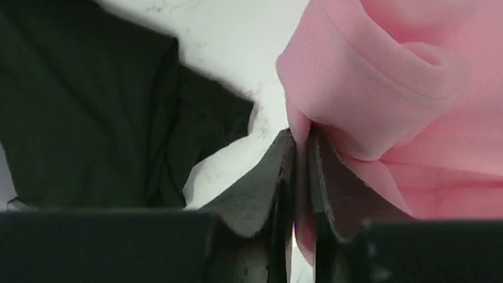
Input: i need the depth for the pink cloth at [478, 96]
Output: Roughly 22.2 cm
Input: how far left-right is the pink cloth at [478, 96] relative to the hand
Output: 9.4 cm to the right
